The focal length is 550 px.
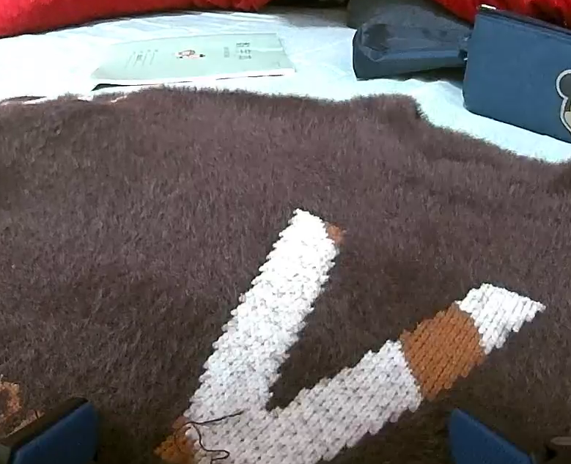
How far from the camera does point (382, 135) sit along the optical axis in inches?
11.58

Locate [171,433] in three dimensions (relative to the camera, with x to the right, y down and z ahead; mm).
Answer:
(-32, 56, 142)

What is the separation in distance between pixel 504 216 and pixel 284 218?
0.097 m

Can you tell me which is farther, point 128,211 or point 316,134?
point 316,134

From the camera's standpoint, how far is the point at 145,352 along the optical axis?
16.8 cm

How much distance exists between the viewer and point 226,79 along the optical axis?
44.9cm

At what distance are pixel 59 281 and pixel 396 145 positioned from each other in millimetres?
183

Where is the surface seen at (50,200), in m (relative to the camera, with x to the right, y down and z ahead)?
(-0.114, -0.017, 0.248)

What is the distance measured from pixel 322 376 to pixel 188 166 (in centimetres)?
14.9

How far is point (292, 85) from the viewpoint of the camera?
0.433 m

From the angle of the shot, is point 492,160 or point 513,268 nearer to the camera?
point 513,268

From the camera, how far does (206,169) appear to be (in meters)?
0.267

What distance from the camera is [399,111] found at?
1.003 feet

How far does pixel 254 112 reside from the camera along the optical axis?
0.329 meters

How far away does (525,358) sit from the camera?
160 millimetres

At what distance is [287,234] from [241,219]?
23 millimetres

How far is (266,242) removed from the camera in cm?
21.5

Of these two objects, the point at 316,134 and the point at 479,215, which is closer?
the point at 479,215

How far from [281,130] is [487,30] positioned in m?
0.178

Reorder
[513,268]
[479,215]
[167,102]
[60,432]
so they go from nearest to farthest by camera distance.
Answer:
[60,432]
[513,268]
[479,215]
[167,102]

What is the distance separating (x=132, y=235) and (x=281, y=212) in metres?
0.063

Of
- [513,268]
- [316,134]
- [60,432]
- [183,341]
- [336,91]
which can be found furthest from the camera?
[336,91]

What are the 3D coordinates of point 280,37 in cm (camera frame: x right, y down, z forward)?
(-0.5, -21.6, 58.0)
